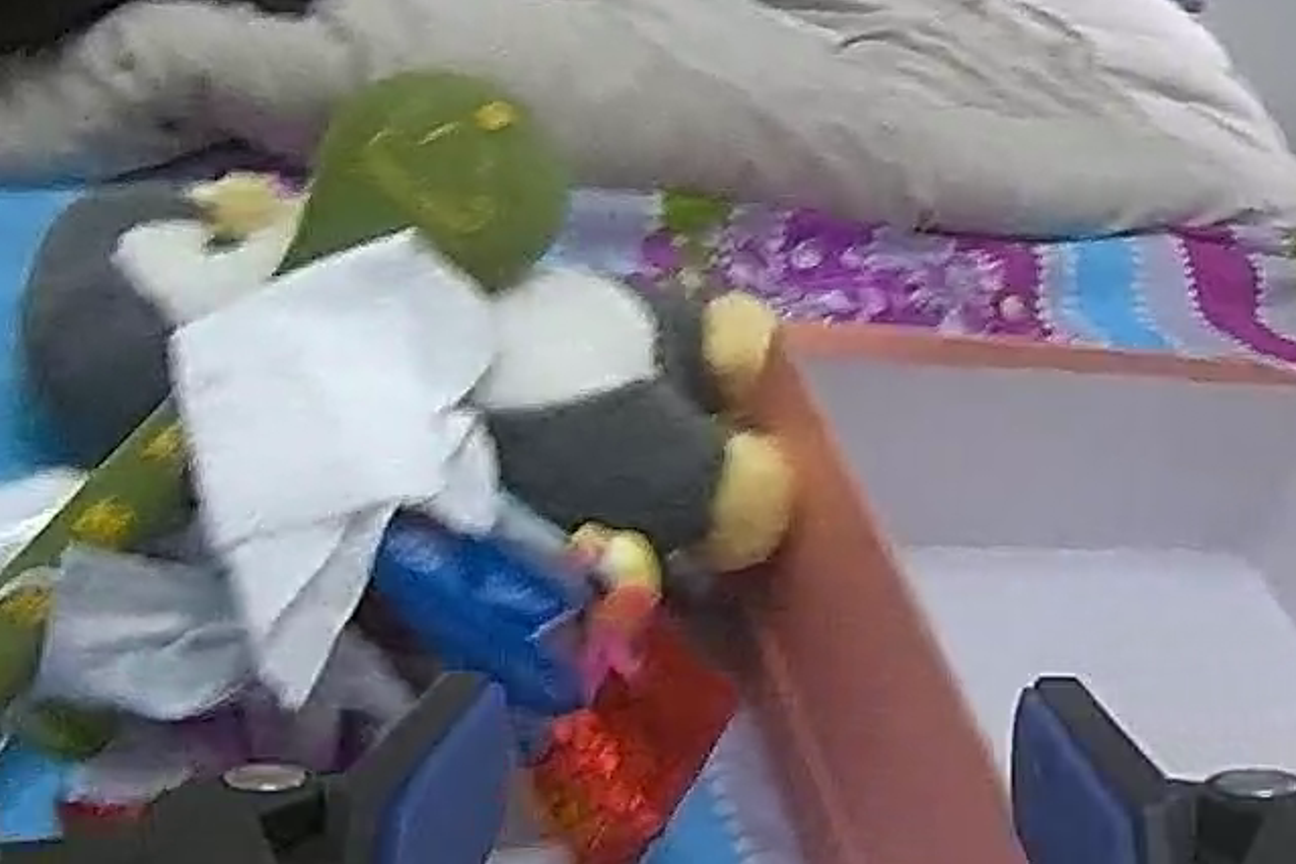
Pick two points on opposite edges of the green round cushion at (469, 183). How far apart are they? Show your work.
Physical size: about 10.2 cm
Edges: (315, 164), (566, 196)
Size in the image = sqrt((566 - 315)^2 + (196 - 164)^2) = 253 px
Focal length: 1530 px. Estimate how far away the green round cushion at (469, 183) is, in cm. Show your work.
Distance from the camera = focal length * physical size / size in the image = 1530 * 10.2 / 253 = 61.7 cm
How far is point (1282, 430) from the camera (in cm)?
73.8
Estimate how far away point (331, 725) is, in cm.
49.4
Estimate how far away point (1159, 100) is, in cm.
124.9
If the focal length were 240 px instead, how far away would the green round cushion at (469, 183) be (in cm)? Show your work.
Distance from the camera = focal length * physical size / size in the image = 240 * 10.2 / 253 = 9.7 cm
